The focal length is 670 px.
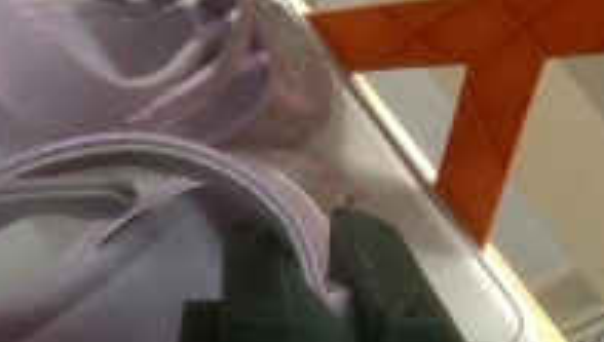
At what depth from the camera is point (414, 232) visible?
0.298 m

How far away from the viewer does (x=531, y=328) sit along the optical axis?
0.317 m

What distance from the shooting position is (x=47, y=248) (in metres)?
0.165

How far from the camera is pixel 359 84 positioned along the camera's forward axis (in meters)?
0.346

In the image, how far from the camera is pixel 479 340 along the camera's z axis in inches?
11.03

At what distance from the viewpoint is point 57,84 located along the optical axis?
0.328 ft

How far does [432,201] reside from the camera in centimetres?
32.5

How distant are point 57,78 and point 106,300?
76 millimetres

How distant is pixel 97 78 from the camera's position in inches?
4.04

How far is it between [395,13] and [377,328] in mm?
259

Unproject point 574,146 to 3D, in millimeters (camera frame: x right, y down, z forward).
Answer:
(536, -46, 1386)

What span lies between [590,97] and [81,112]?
137.5 centimetres

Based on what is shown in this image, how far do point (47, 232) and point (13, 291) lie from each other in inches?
0.82

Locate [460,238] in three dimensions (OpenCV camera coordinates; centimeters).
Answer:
(7.4, 3.3, 32.2)

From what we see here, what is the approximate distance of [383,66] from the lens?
13.04 inches

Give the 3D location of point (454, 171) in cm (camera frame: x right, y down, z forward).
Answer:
(7.1, 0.1, 32.7)

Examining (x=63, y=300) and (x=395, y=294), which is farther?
(x=63, y=300)

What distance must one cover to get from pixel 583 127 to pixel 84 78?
1394 mm

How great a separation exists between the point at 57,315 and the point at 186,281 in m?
0.037
